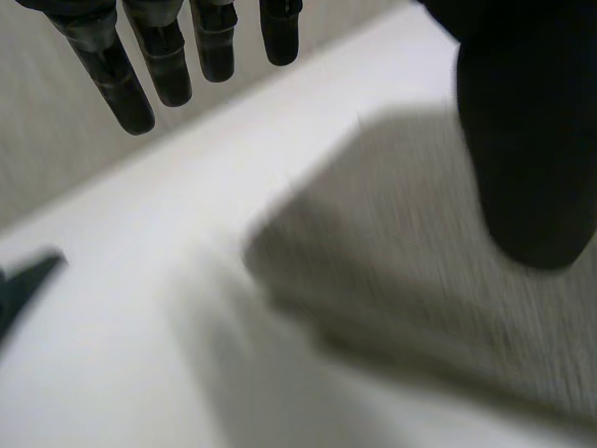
<question>I need to know which is nearer the camera, the spot at <35, 364> or the spot at <300, 374>. Answer in a sentence.</question>
<answer>The spot at <300, 374> is closest.</answer>
<question>Tell which is farther away: the spot at <89, 327> or the spot at <42, 278>. Tell me briefly.</question>
<answer>Farther: the spot at <42, 278></answer>
<question>How far into the scene is the spot at <315, 147>, counting from the camera? Round it. Tell me briefly.</question>
<answer>About 16 inches from the camera.</answer>
<question>How far is the spot at <8, 79> from me, looking through this camera? Round it. Tell me briefly.</question>
<answer>Depth: 20 inches.</answer>
<question>What is the Euclidean distance between the spot at <8, 79> and the spot at <89, 327>? Round it. Tell me briefly.</question>
<answer>Roughly 16 inches.</answer>
